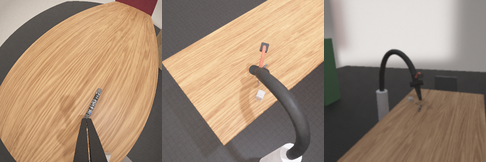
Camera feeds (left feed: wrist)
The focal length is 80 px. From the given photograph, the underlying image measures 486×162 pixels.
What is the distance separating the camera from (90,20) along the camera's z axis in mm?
346

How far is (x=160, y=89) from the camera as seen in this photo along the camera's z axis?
34.25 inches

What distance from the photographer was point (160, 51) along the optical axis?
770 millimetres

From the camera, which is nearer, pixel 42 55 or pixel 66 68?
pixel 66 68

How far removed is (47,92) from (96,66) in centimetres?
16.0

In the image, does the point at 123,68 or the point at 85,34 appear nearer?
the point at 123,68

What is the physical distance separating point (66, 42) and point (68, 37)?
3.4 cm

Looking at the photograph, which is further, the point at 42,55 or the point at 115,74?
the point at 42,55

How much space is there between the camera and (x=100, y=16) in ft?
1.211

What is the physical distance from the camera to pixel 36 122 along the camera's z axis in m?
0.177

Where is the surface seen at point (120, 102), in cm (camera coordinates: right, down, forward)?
(10.1, 5.6, 18.2)

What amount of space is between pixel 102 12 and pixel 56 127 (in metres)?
0.698

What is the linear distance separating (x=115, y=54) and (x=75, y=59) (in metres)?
0.138

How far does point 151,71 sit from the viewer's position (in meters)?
0.205

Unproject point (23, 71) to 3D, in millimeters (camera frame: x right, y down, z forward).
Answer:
(-223, -39, 249)

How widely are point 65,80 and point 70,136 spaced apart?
0.496 ft

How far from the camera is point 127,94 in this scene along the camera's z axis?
0.616 ft

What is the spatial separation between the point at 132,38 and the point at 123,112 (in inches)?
12.67

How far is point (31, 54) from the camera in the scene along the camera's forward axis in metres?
0.280

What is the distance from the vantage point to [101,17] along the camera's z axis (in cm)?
36.0

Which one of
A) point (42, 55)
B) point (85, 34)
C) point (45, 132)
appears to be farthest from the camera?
point (85, 34)

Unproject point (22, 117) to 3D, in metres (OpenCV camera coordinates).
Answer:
(-0.186, 0.115, 0.183)

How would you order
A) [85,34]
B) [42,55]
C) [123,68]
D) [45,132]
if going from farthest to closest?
[85,34] → [42,55] → [123,68] → [45,132]
